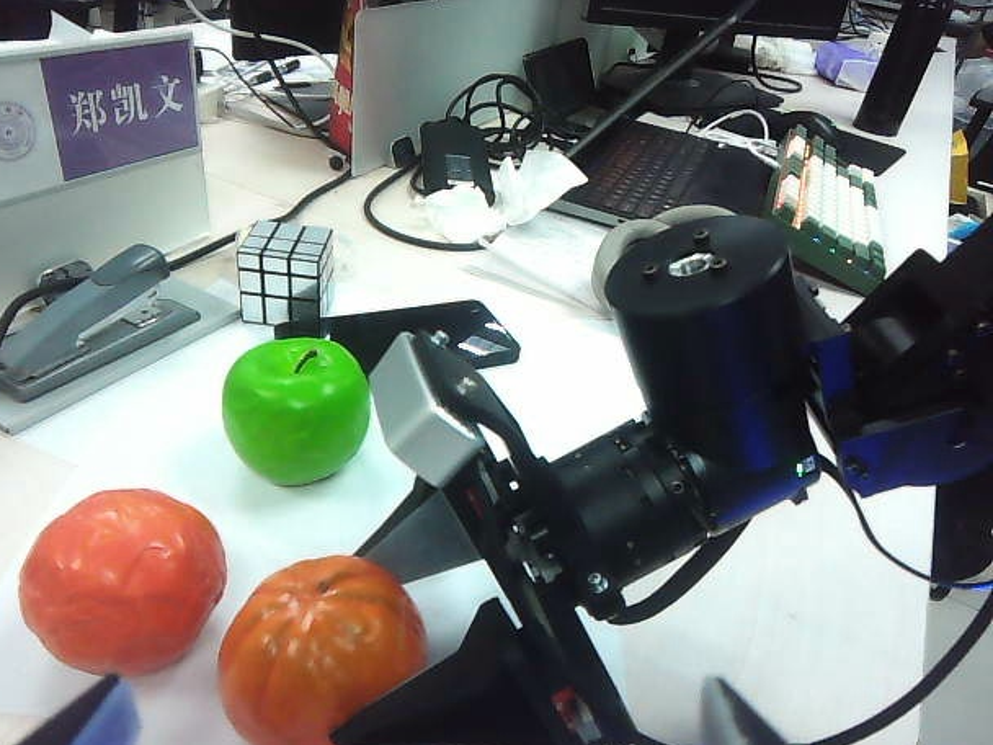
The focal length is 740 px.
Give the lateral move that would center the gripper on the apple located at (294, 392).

Looks like 9.1 cm left.

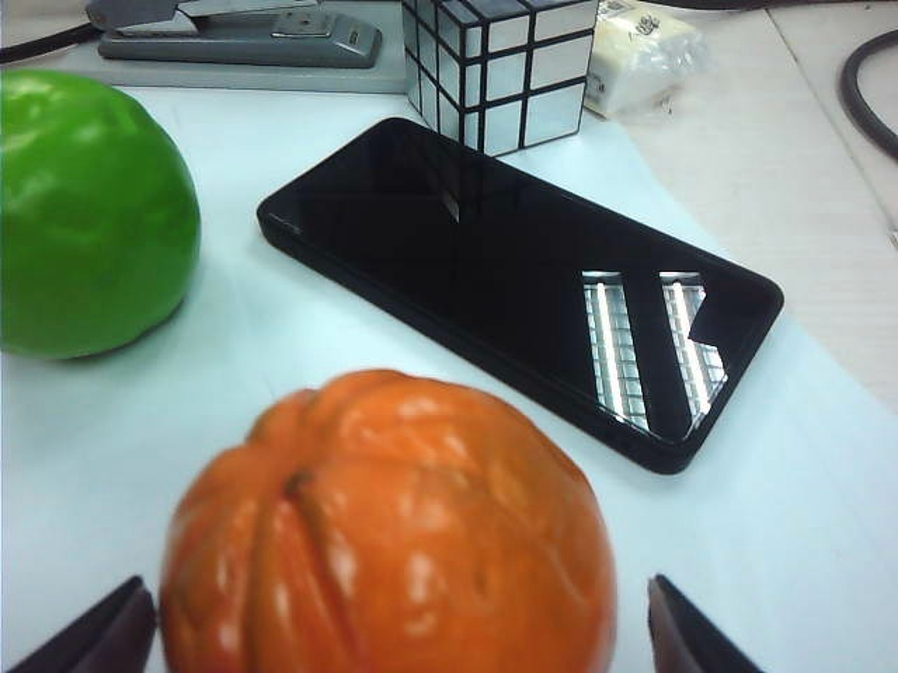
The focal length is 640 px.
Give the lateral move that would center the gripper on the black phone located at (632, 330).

Looks like 5.9 cm right.

